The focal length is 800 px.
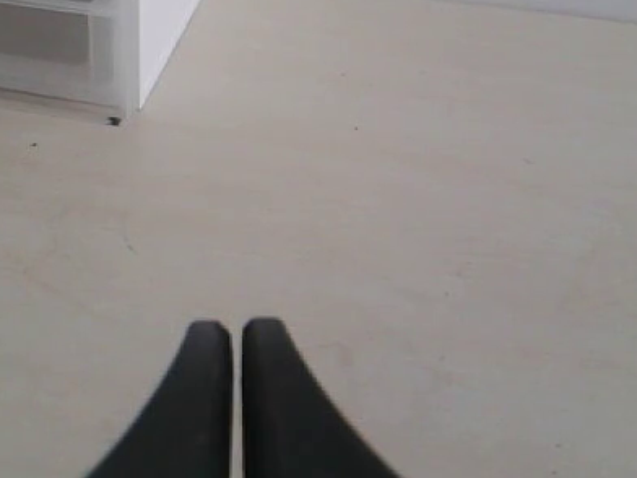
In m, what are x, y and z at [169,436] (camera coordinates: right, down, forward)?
(-0.015, 0.020, 0.085)

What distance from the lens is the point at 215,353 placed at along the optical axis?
0.10 metres

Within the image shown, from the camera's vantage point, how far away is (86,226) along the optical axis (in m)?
0.40

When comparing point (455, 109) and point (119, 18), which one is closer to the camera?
point (119, 18)

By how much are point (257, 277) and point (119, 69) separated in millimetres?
162

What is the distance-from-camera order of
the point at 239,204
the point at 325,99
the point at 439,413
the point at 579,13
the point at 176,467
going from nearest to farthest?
the point at 176,467
the point at 439,413
the point at 239,204
the point at 325,99
the point at 579,13

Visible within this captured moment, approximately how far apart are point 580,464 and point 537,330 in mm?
68

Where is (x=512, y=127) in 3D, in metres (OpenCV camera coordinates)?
(0.121, -0.070, 0.513)

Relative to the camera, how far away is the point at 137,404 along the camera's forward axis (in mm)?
322

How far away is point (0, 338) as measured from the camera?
0.34 meters

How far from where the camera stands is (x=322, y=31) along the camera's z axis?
59.1cm

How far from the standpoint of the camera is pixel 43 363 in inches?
13.00

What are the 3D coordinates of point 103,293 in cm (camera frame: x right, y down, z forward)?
(-9.9, 2.5, 36.4)

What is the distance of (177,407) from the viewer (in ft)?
0.30

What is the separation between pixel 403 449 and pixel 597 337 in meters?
0.12

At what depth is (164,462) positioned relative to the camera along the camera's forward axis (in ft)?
0.26

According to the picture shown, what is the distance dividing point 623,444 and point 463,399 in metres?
0.06

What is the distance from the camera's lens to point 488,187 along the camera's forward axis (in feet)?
1.52

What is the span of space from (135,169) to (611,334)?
25.2 centimetres

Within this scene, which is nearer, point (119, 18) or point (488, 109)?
point (119, 18)

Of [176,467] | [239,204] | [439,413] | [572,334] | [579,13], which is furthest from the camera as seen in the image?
[579,13]

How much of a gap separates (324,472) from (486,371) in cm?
29.1

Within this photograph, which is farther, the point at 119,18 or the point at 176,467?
the point at 119,18
